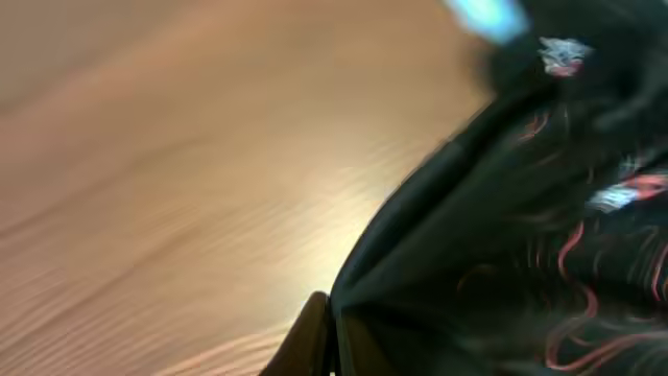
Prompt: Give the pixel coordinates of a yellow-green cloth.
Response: No yellow-green cloth in view, so I can't say.

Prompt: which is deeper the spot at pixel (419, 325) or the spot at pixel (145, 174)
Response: the spot at pixel (145, 174)

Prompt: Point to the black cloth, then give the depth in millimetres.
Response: (501, 240), 290 millimeters

